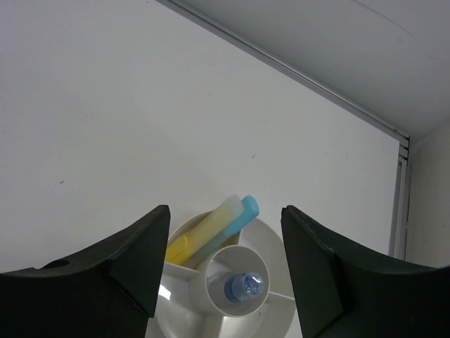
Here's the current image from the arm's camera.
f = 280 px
In the picture, would the white tub at (273, 236) be moved right or left to get to the yellow stick at (200, 239)?
[A] right
[B] left
B
Which side should the blue stick at (247, 210) be moved toward, right or left in this photo, to come in line with the gripper?
[A] right
[B] left
B
Estimate from the photo: is the blue-capped bottle at (242, 285) more than 0.07 meters from the gripper's fingertips in a straight line?
[A] Yes
[B] No
A
